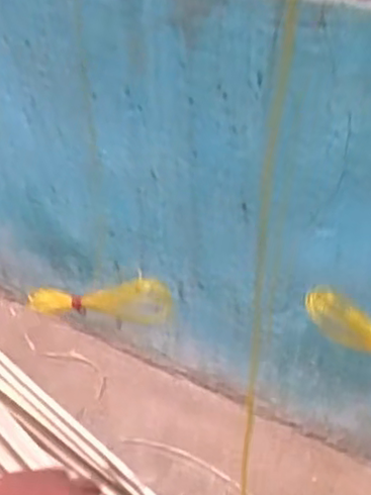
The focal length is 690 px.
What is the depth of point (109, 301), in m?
0.44
